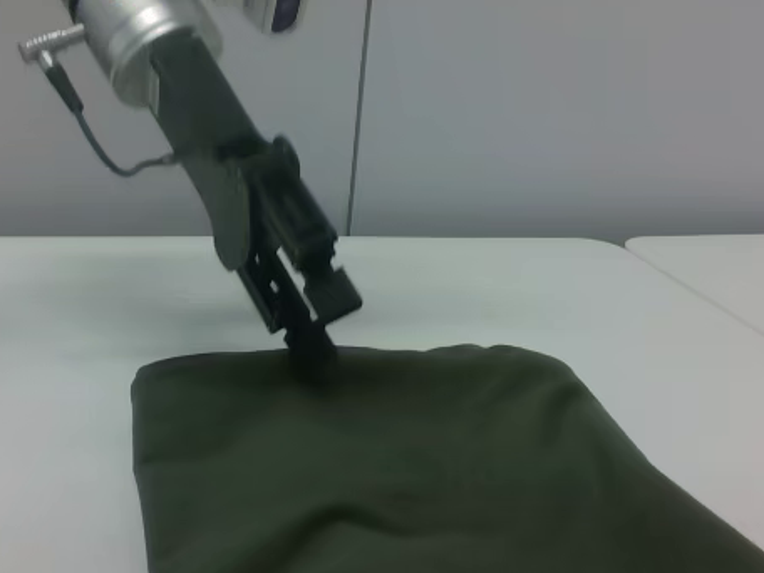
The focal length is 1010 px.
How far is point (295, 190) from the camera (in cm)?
49.4
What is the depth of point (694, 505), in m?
0.433
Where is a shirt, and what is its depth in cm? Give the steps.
Pixel: (438, 521)
Endpoints: (143, 524), (726, 524)
Size in the image = 726 - 143 = 583 px
Actual size ≈ 23.8 cm
Distance from the camera = focal length * actual size / size in the image = 1010 * 23.8 / 583 = 41.2 cm
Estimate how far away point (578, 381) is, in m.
0.539
